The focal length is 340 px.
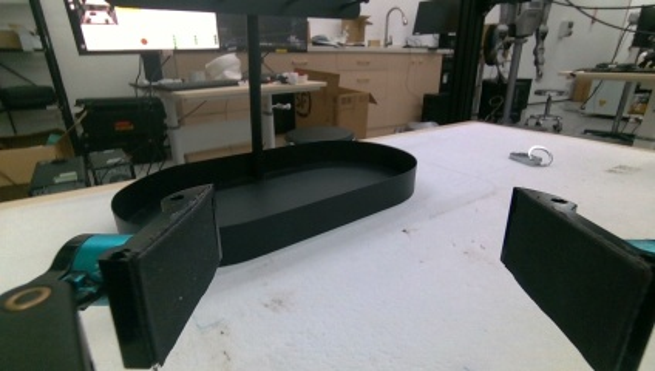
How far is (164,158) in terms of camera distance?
2.54 m

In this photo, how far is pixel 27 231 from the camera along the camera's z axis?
282 millimetres

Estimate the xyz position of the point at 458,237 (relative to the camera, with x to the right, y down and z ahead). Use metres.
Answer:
(0.105, 0.042, 0.271)

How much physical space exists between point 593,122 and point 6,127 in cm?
518.3

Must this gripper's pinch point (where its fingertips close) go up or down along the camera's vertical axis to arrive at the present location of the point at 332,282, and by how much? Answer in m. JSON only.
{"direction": "down", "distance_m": 0.055}

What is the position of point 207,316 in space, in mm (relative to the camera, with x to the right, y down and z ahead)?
(-68, 74, 190)

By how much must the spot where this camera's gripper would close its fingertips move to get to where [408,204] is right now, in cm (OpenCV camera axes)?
(7.0, 1.2, 21.7)

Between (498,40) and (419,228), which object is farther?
(498,40)

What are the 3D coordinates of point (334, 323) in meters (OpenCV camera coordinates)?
(0.004, 0.076, 0.185)

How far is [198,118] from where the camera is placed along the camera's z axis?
74.83 inches

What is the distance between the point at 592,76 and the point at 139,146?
2829 millimetres

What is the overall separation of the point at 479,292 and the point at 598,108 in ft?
14.88

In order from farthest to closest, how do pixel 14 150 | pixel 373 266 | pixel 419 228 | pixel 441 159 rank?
1. pixel 14 150
2. pixel 441 159
3. pixel 419 228
4. pixel 373 266

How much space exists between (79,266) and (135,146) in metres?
2.76

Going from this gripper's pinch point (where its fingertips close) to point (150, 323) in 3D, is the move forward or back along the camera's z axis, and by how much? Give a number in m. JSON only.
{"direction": "back", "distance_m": 0.053}

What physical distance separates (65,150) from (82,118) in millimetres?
329

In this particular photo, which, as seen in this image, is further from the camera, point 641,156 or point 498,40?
point 498,40

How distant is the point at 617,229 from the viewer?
0.28 m

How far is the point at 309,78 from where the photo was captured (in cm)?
236.3

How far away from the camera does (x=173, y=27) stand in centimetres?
151.6

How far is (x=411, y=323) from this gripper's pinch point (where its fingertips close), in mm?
105

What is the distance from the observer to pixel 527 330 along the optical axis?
0.18m

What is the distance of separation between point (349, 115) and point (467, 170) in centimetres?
194.8

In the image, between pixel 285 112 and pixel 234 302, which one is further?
pixel 285 112

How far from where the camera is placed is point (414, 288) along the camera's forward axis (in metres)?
0.21

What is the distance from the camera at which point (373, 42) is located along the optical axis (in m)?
3.17

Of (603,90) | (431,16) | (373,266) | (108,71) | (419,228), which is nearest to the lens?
(373,266)
